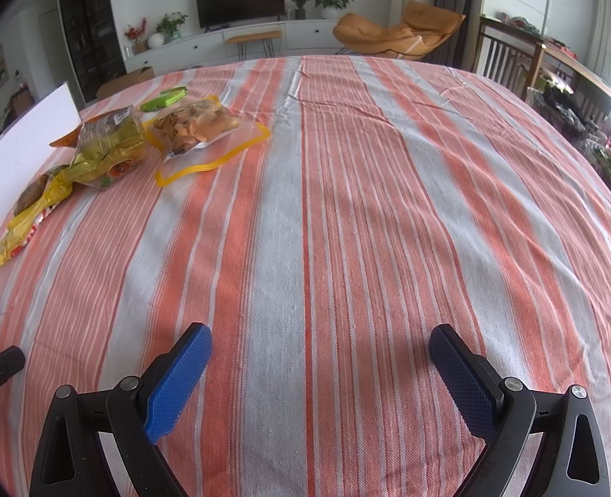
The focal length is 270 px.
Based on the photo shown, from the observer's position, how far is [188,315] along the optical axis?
0.12 m

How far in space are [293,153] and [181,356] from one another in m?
0.16

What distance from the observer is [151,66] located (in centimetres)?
194.0

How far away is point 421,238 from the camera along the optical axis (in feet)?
0.45

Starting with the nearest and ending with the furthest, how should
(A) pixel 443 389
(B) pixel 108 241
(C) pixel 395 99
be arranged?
(A) pixel 443 389 < (B) pixel 108 241 < (C) pixel 395 99

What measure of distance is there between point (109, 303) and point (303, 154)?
164 mm

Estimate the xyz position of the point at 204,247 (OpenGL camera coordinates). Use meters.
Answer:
(-0.056, 0.001, -0.144)

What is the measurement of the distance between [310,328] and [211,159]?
0.501 feet

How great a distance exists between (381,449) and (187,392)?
0.08 metres

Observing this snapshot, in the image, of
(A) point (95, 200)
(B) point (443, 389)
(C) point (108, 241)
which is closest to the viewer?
(B) point (443, 389)

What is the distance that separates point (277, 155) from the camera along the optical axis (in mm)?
191

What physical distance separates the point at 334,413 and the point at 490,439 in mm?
60

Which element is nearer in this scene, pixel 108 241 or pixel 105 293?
pixel 105 293

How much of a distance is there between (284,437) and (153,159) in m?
0.24

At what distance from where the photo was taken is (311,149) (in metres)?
0.19

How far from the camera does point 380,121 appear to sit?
0.22 m

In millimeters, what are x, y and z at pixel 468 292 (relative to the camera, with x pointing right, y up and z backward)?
(81, -22, -116)

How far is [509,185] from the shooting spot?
0.538 feet

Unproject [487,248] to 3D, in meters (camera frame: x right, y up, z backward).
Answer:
(0.105, 0.000, -0.130)

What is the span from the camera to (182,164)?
0.644 feet

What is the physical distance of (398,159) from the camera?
18.5 centimetres

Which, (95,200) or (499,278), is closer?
(499,278)

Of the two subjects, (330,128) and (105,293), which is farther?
(330,128)
